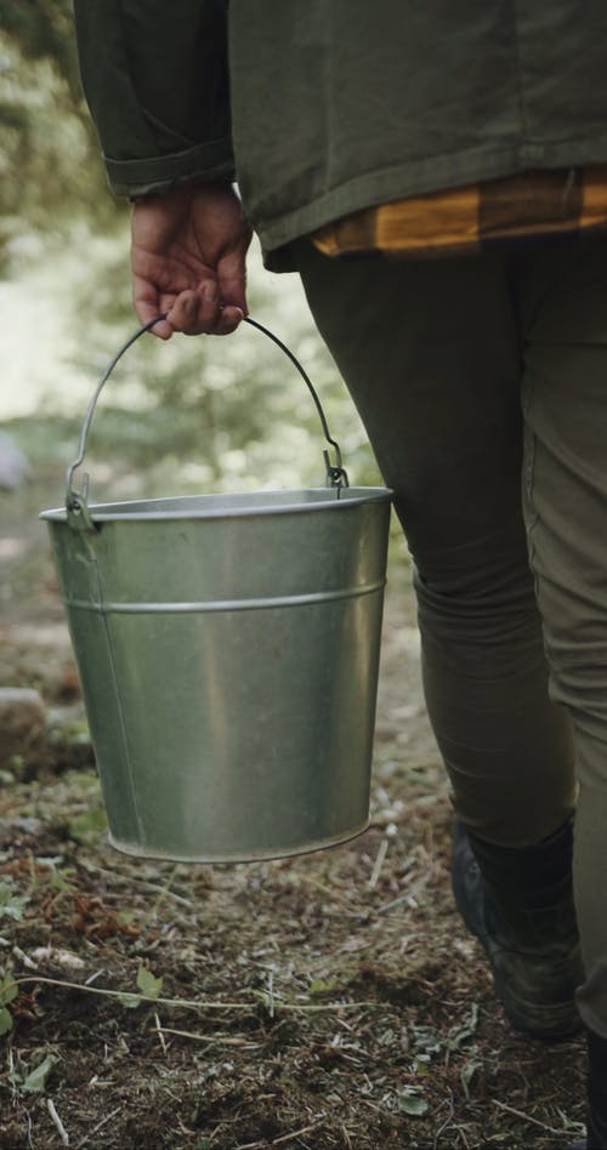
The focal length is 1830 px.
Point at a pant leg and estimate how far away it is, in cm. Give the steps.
Position in the image: (458, 518)
Edge pixels: (404, 261), (526, 843)
Apparent size = √((526 - 404)² + (843 - 261)²) = 595 px
Physical size ≈ 46.6 cm
Distance from the camera = focal length · physical size / apparent size = 1830 · 46.6 / 595 = 143.3 cm
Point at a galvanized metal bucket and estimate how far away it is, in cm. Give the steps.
Position in the image: (227, 659)
Edge pixels: (143, 328), (245, 859)
Apparent size = √((245 - 143)² + (859 - 328)²) = 541 px
Physical size ≈ 44.1 cm
Distance from the camera = focal length · physical size / apparent size = 1830 · 44.1 / 541 = 149.2 cm
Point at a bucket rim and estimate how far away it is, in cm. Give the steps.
Position in the image: (228, 504)
Edge pixels: (39, 516), (391, 494)
Apparent size = √((391 - 39)² + (516 - 494)²) = 353 px
Physical size ≈ 32.5 cm
Distance from the camera = focal length · physical size / apparent size = 1830 · 32.5 / 353 = 168.5 cm
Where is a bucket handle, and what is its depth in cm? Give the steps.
Position in the image: (83, 494)
Edge pixels: (78, 450), (318, 402)
Apparent size = √((318 - 78)² + (450 - 402)²) = 245 px
Physical size ≈ 19.4 cm
Distance from the camera = focal length · physical size / apparent size = 1830 · 19.4 / 245 = 144.9 cm
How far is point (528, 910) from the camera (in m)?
1.680
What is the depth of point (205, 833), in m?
1.512
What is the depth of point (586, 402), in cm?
125.8
